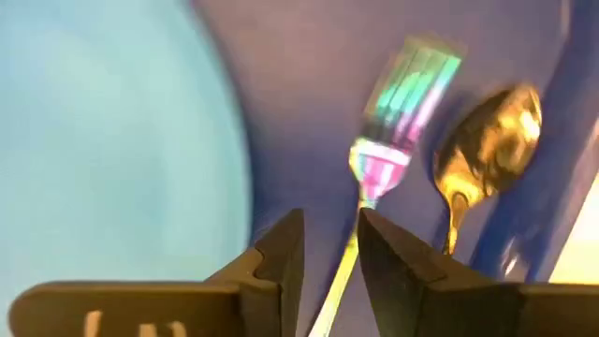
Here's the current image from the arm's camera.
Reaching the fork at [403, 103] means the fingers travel 3.5 centimeters right, 3.7 centimeters up and 4.1 centimeters forward.
